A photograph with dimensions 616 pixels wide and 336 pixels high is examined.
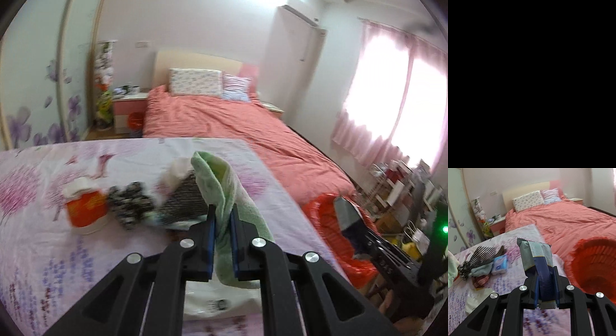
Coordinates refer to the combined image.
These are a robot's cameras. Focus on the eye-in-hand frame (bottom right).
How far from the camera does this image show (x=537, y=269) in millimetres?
105

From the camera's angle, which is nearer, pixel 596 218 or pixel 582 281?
pixel 582 281

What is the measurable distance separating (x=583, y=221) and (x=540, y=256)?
41.91 inches

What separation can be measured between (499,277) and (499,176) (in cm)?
233.7

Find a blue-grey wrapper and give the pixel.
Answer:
(538,258)

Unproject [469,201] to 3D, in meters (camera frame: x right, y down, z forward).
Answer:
(-1.583, -1.155, 1.747)

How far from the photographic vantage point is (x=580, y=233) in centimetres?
74.5

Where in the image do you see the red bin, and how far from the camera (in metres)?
[606, 269], 0.329 metres

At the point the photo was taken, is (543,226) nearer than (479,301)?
No

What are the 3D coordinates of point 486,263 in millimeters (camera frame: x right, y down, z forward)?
(-138, 35, 266)

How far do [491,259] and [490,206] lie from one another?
7.265 feet

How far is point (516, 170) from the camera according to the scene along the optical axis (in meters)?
1.610

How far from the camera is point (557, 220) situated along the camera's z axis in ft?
3.721

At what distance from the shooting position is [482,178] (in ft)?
5.034

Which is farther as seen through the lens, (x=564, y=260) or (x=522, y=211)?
(x=522, y=211)

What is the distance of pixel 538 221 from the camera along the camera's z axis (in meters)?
1.267

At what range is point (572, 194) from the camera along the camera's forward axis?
7.062ft

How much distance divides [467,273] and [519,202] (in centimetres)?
192.6

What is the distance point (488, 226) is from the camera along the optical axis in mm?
1942
